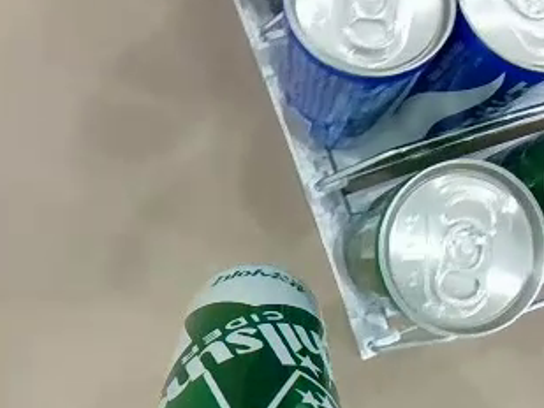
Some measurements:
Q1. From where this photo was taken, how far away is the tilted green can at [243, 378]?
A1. about 5.0 inches

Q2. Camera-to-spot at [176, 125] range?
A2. about 12.9 inches

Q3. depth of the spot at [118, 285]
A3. about 12.7 inches

